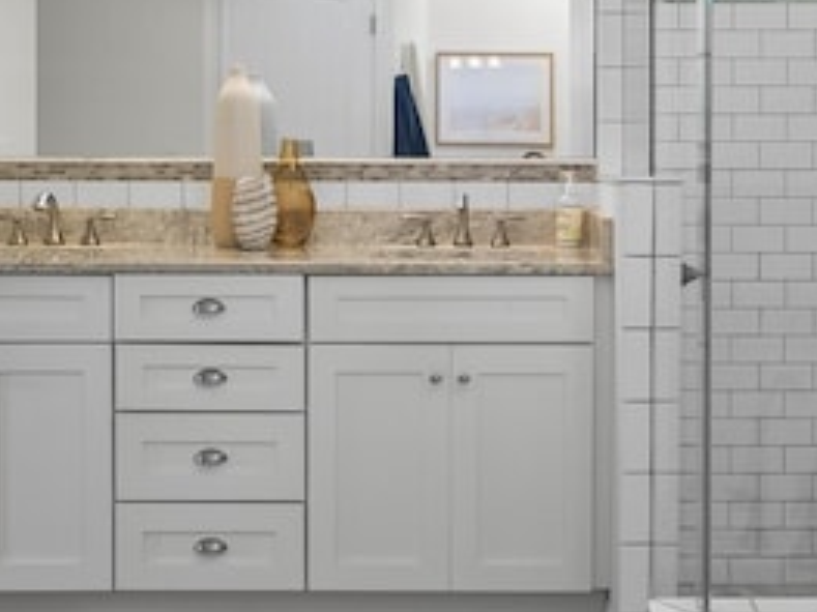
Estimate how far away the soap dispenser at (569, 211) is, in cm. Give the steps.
Opposite edges: (572, 176), (568, 249)
True size ≈ 19.5 cm
Size in the image = sqrt((572 - 568)^2 + (249 - 176)^2) = 73 px
Focal length ≈ 1170 px
Depth = focal length * true size / size in the image = 1170 * 19.5 / 73 = 312.5 cm
